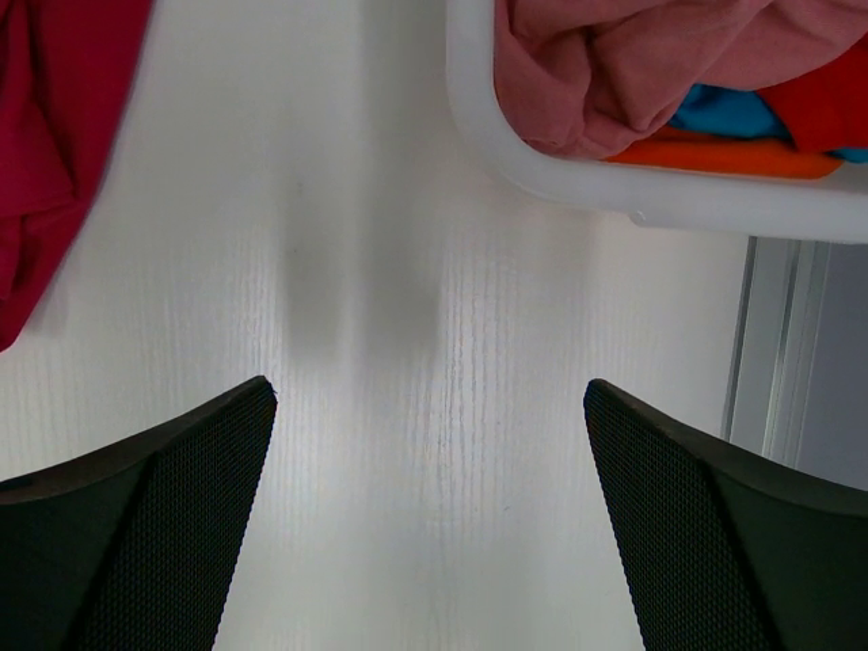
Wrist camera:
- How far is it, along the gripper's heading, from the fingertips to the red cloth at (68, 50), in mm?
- Around 137mm
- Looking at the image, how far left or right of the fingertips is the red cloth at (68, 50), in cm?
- 14.5cm to the left
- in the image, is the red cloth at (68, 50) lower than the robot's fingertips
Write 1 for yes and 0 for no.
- 0
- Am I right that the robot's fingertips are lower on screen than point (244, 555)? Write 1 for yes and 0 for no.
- 0
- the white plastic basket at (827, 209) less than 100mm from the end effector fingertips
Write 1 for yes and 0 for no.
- 0
